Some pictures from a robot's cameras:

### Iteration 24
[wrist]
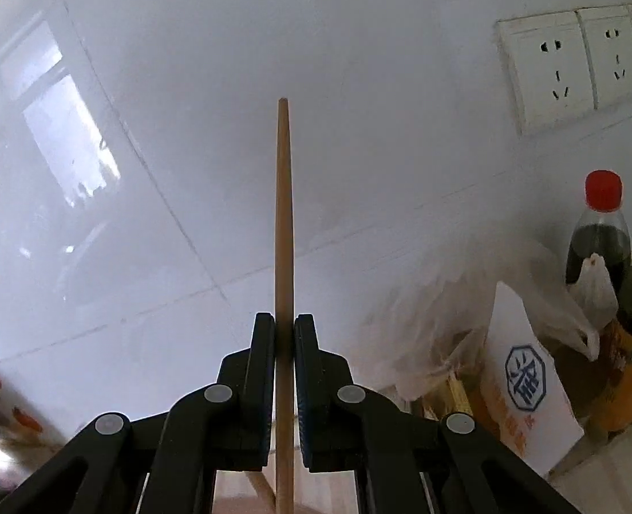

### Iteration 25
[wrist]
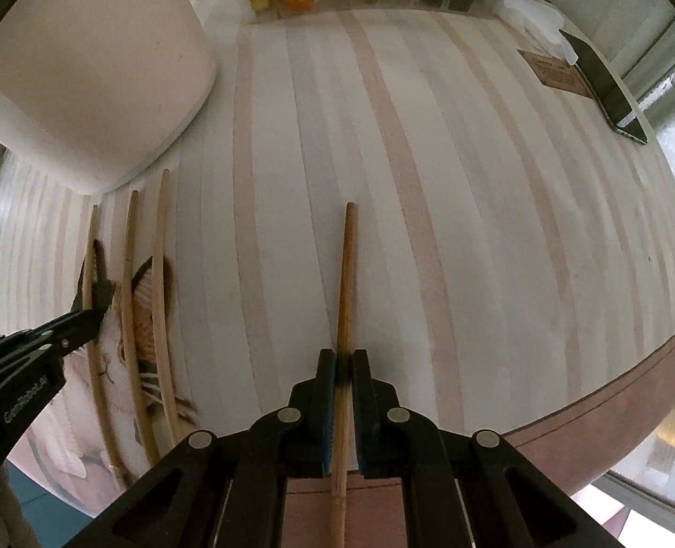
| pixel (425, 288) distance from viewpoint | 13.3 cm. |
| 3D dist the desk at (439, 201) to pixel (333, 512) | 17.4 cm. |
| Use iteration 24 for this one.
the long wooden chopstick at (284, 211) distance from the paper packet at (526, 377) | 17.6 cm. |
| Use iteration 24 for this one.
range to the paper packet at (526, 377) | 18.0 cm. |
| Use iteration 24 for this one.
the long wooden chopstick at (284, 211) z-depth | 13.1 cm. |
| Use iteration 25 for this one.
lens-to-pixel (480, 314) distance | 12.9 cm. |
